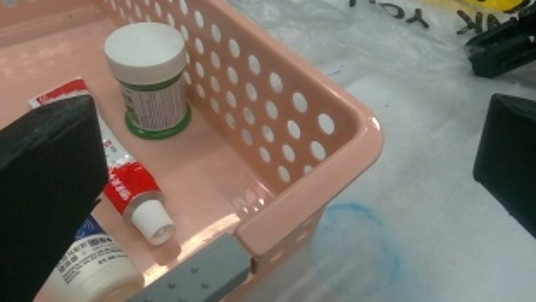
To tow the basket at (14,14) toward the nearer side edge of the picture, do you pull it right? Return JSON.
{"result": "no"}

Picture a shutter sliding down over the image from the top. Which gets covered first: the white-capped jar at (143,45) or the small white bottle at (95,278)? Return JSON.
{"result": "the white-capped jar"}

